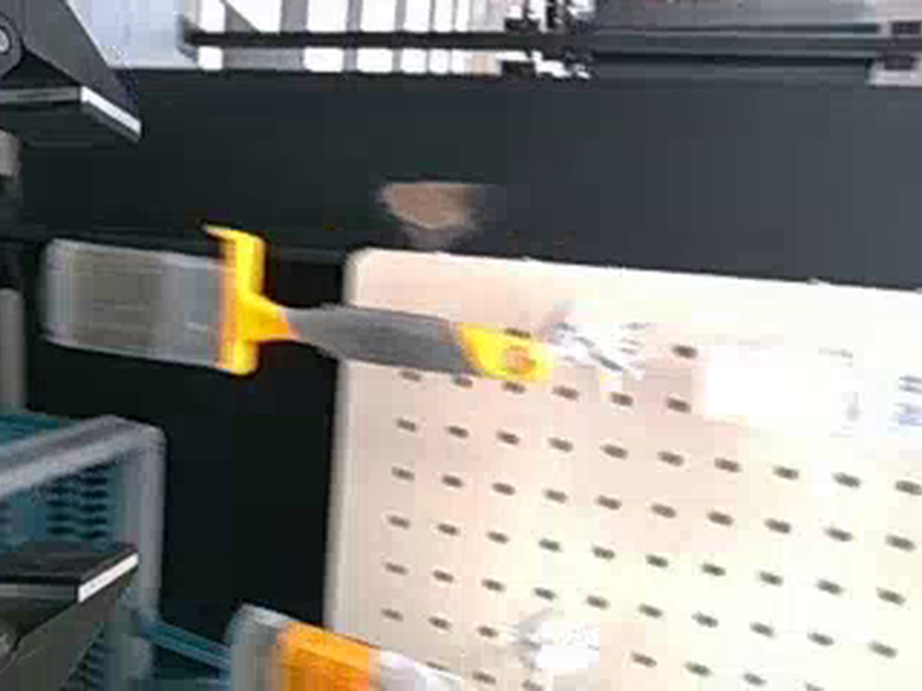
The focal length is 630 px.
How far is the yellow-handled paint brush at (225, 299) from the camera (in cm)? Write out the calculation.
True size ≈ 24.2 cm
Endpoints: (47, 271), (550, 352)
Size in the image = √((550 − 47)² + (352 − 271)²) = 509 px
Distance from the camera = focal length × true size / size in the image = 630 × 24.2 / 509 = 30.0 cm
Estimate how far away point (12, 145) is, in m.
0.45
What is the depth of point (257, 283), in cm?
38.8
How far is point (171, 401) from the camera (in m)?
0.43
